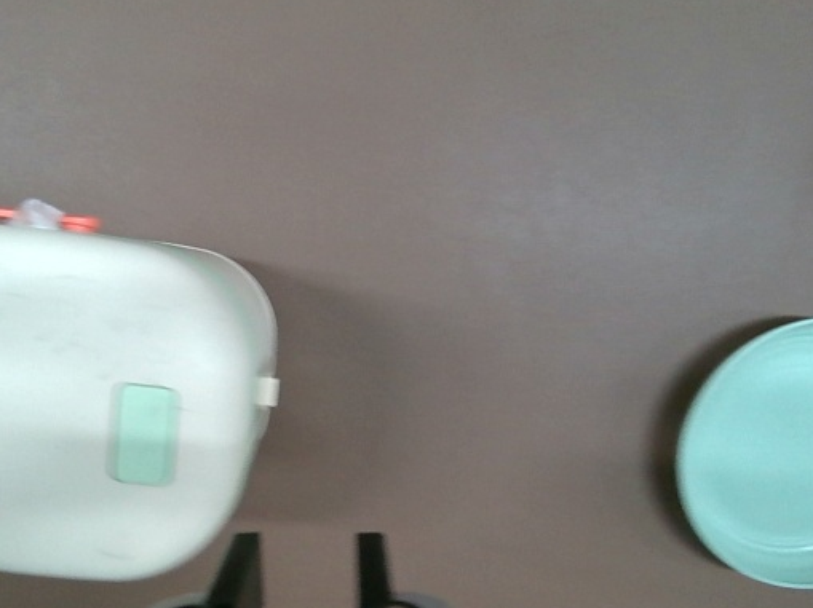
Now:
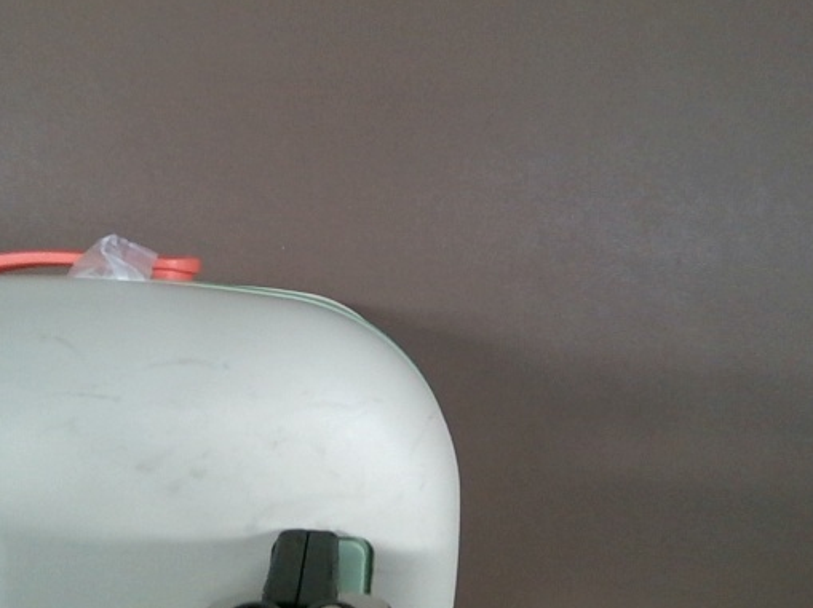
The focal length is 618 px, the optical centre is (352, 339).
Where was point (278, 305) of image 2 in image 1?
[133, 248]
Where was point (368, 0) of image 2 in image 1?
[265, 26]
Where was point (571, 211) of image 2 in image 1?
[416, 196]
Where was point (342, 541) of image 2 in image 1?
[156, 388]
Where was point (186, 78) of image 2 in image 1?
[124, 81]
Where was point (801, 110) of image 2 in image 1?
[597, 127]
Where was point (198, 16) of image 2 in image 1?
[134, 33]
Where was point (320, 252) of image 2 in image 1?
[223, 220]
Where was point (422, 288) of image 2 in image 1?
[300, 250]
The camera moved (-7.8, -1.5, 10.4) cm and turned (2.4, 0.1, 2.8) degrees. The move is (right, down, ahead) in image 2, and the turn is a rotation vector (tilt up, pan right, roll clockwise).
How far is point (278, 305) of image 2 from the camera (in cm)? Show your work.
In image 1: (133, 248)
Lens distortion: small
Without the rotation = (133, 248) rotated by (-2.4, -0.1, -2.8) degrees = (129, 285)
Shift in x = 129 - 278 = -149 px
Pixels from centre = 129 - 352 = -223 px
Depth = (focal length * move right - pixels from centre * move ahead) / shift = (618 * (-7.8) - (-223) * 10.4) / (-149) = (-4820.4 - (-2319.2)) / (-149) = -2501.2 / (-149) = 16.8 cm
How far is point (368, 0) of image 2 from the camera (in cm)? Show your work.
In image 1: (265, 26)
Lens distortion: small
Without the rotation = (265, 26) rotated by (-2.4, -0.1, -2.8) degrees = (251, 62)
Shift in x = 251 - 368 = -117 px
Pixels from centre = 251 - 352 = -101 px
Depth = (focal length * move right - pixels from centre * move ahead) / shift = (618 * (-7.8) - (-101) * 10.4) / (-117) = (-4820.4 - (-1050.4)) / (-117) = -3770 / (-117) = 32.2 cm
